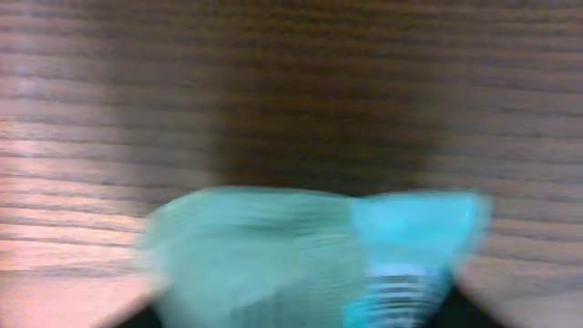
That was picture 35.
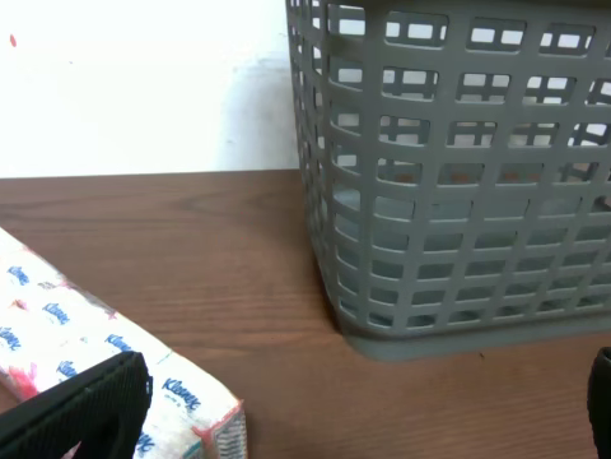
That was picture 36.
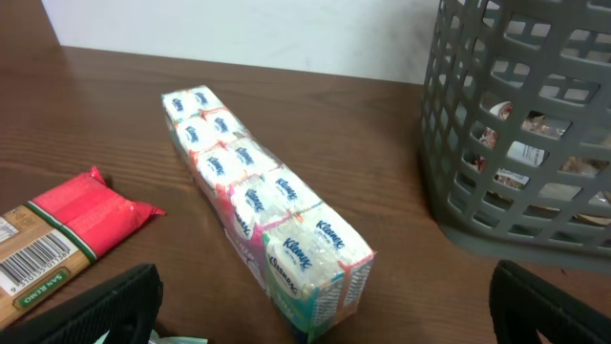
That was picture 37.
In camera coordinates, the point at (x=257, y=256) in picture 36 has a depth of 43 cm.
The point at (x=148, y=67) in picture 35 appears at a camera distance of 7 cm.
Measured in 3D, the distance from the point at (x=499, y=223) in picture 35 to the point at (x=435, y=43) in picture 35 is 6 cm.
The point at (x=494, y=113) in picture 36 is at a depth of 18 cm.
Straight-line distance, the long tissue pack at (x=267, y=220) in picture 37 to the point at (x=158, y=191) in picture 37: 17 cm.
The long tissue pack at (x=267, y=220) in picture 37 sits 20 cm from the camera.
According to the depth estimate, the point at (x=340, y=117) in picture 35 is 8 cm from the camera.
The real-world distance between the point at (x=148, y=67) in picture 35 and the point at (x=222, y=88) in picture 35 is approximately 2 cm.
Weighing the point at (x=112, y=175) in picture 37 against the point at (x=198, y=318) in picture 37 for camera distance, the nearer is the point at (x=198, y=318) in picture 37.
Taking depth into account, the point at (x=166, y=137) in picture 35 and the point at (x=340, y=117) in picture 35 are 5 cm apart.
